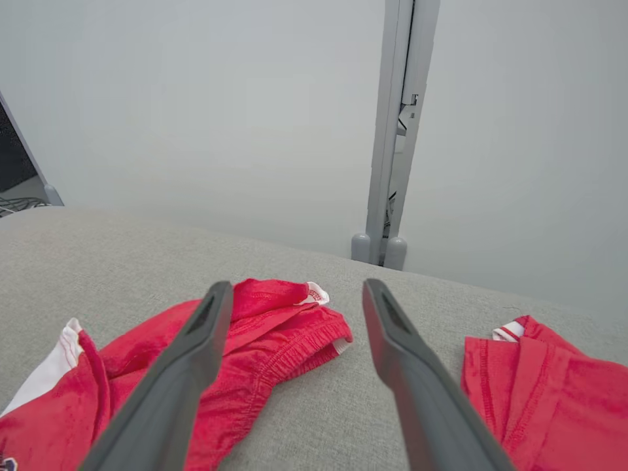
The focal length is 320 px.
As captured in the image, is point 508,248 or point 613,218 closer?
point 613,218

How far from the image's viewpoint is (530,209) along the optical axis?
0.55 m

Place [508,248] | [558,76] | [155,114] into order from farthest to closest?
[155,114] > [508,248] > [558,76]

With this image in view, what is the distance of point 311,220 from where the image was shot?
70.0cm

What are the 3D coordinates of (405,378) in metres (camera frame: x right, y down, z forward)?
(0.021, 0.032, 0.072)

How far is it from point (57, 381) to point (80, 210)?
1.522 feet

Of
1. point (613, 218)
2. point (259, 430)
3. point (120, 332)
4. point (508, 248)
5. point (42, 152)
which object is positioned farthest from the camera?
point (42, 152)

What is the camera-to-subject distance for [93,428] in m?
0.16

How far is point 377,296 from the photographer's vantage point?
0.10m

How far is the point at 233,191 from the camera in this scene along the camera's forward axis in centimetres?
72.9

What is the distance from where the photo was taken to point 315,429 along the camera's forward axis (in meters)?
0.21

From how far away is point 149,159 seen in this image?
76.0cm

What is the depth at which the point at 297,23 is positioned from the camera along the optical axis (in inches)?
20.37

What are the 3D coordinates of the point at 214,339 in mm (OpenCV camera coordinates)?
(-25, 26, 78)

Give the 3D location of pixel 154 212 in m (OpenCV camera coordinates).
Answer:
(-0.432, -0.063, 0.852)

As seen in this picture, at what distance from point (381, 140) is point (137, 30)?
497 millimetres

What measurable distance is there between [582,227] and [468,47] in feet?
1.10

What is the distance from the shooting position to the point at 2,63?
0.74 meters

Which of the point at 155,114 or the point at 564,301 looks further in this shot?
the point at 155,114

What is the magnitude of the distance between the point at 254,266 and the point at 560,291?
570mm

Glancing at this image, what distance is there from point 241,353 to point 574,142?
542mm

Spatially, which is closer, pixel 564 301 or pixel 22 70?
pixel 564 301

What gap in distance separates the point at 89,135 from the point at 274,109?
520 mm
